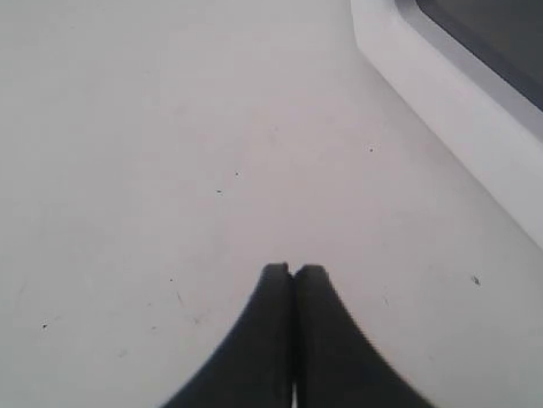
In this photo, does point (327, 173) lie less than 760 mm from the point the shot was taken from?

yes

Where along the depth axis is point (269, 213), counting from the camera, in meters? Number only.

0.309

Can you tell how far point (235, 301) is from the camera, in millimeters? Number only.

276

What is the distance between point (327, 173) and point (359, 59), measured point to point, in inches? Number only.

4.4

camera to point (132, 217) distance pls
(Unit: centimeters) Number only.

32.9

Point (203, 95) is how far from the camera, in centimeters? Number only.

39.8

